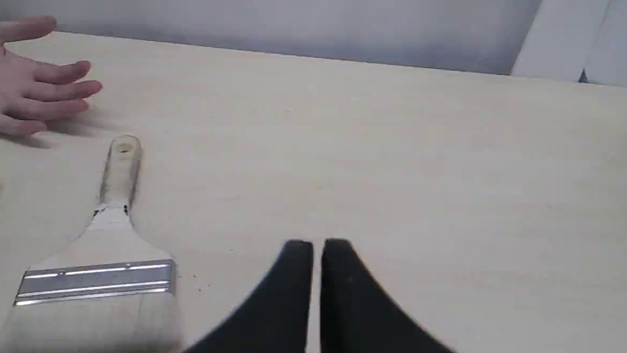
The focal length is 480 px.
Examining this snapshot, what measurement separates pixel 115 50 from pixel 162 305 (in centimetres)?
44.3

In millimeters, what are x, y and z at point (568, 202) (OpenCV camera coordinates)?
(236, 24, 446)

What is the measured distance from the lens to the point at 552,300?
1.134ft

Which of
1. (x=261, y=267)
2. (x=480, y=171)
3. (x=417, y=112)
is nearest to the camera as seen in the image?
(x=261, y=267)

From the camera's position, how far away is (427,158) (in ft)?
1.589

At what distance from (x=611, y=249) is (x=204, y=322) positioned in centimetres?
32.9

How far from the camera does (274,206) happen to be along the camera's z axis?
40.1cm

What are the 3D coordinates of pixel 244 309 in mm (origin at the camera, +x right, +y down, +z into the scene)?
(-12, 23, 82)

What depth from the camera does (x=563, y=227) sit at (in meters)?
0.415

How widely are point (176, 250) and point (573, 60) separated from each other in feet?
1.970

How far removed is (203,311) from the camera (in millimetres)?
308

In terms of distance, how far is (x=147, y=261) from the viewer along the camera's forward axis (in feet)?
1.102

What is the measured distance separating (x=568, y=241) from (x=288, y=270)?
374 millimetres

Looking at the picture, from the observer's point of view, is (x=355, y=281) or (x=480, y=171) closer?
(x=355, y=281)

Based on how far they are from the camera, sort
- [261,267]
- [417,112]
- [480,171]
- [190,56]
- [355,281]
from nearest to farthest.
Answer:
[355,281] → [261,267] → [480,171] → [417,112] → [190,56]

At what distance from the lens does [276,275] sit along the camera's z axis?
0.095 m

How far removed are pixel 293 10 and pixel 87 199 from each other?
16.08 inches

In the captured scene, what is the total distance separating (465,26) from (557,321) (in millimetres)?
462

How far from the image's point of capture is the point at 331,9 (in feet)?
2.179

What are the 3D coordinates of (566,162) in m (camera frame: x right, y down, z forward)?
(0.265, -0.015, 0.505)

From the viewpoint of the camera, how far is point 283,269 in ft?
0.320

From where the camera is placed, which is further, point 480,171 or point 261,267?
point 480,171
